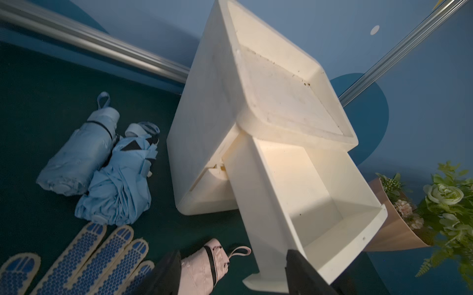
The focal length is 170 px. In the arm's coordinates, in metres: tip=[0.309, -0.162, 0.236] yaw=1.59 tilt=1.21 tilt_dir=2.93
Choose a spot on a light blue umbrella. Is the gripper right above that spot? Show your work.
Light blue umbrella: pixel (64, 177)
Where the gripper would land: (156, 284)
Gap right in the image ≈ -0.150 m
Gap up in the image ≈ 0.099 m
Image right, in the arm's axes = (cos(yaw), sin(yaw)) = (cos(1.59), sin(1.59)) = (-0.019, 1.000)
Image up, in the arm's axes = (-sin(yaw), cos(yaw)) = (-1.000, -0.019)
Move = gap right × image right + gap up × image up = -0.150 × (-0.019, 1.000) + 0.099 × (-1.000, -0.019) = (-0.096, -0.152) m
Target = tip + move = (0.309, -0.162) + (-0.096, -0.152) = (0.213, -0.314) m
Distance to move = √((-0.096)² + (-0.152)²) = 0.180 m
Lined up (within 0.02 m)? 0.180 ≥ 0.02, so no
